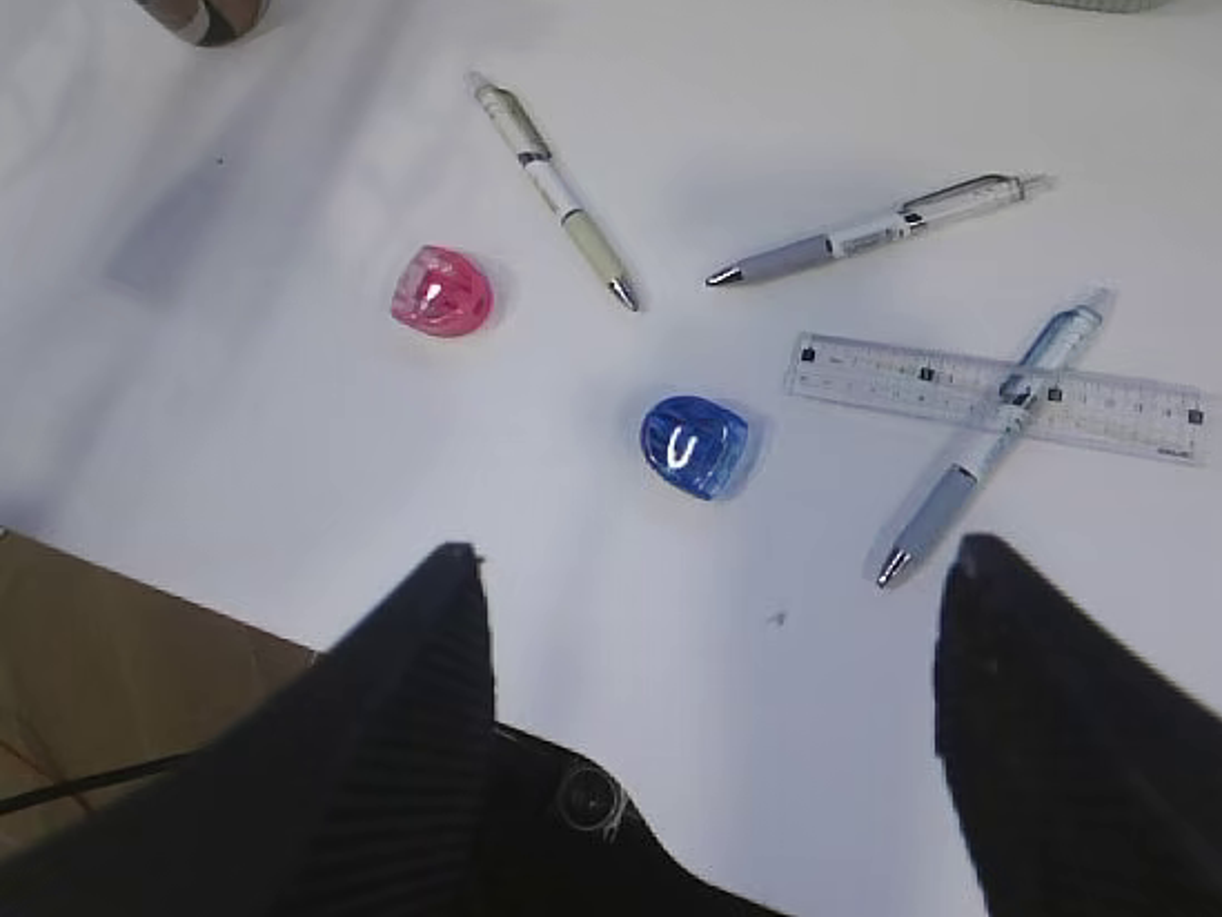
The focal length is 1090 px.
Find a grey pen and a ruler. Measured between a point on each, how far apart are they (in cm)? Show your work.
Grey pen: at (982, 194), depth ≈ 45.8 cm
Ruler: at (1140, 417), depth ≈ 42.0 cm
Gap in the image plane ≈ 10.4 cm
Depth gap = 45.8 − 42.0 = 3.8 cm
Distance = √(gap in the image plane² + depth gap²) = √(10.4² + 3.8²) = 11.1 cm
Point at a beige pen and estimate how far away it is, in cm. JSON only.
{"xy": [501, 105], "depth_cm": 51.2}
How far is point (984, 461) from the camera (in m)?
0.423
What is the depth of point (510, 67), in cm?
52.8
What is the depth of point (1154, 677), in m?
0.087
